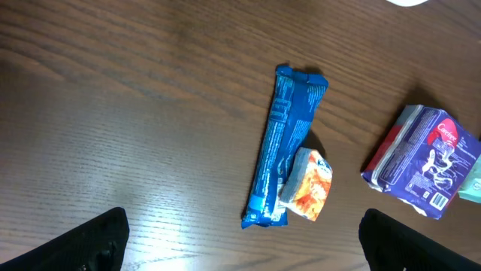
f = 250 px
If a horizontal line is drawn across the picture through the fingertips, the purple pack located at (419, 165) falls above it.
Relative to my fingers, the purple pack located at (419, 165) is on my right.
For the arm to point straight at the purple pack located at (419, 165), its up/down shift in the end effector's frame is 9.4 centimetres down.
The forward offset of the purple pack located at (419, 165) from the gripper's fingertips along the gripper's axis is 18.4 centimetres.
